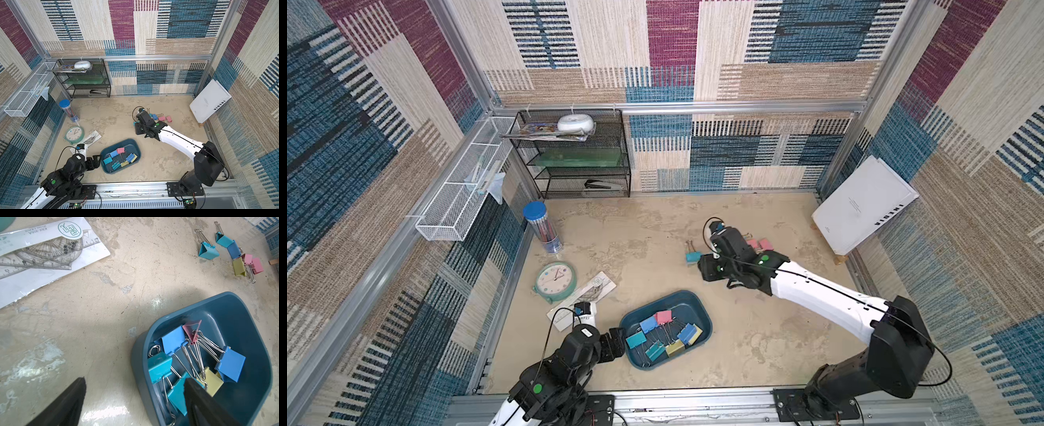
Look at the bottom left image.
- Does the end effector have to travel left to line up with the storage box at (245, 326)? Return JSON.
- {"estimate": false}
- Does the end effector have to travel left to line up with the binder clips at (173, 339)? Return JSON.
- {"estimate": false}
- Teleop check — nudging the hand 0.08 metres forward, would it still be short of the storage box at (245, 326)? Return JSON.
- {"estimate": true}
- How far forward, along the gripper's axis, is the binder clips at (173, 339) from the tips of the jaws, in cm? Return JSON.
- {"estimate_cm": 10}
